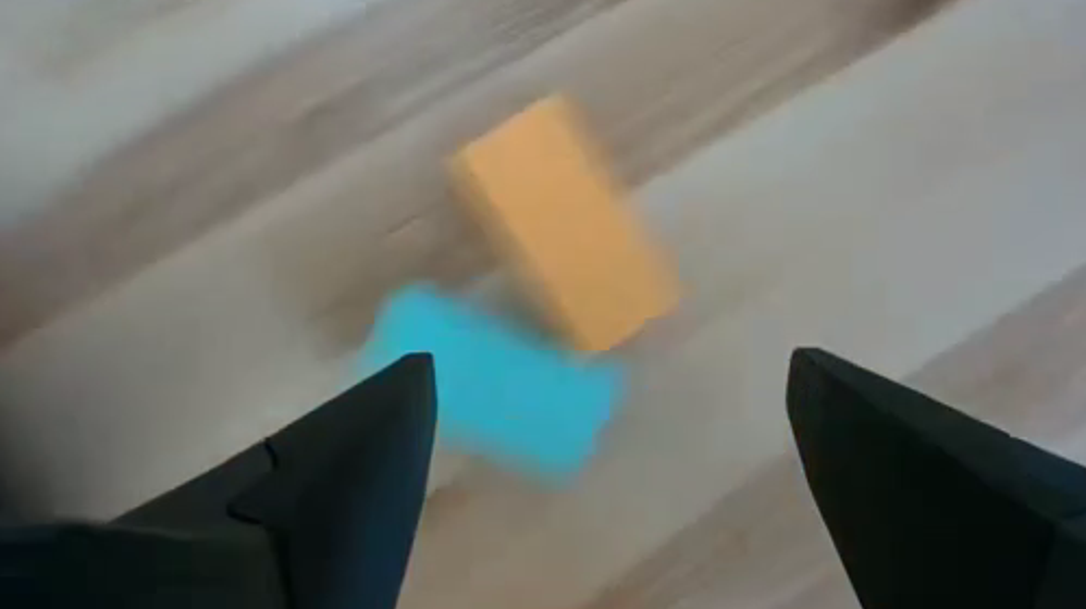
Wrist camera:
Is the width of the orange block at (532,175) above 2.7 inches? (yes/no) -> no
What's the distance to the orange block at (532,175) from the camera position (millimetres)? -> around 174 millimetres
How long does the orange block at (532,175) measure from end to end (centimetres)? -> around 6.3 centimetres
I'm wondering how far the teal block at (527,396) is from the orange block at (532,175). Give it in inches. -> around 2.2 inches
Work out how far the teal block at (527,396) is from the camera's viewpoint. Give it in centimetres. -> around 18.3 centimetres
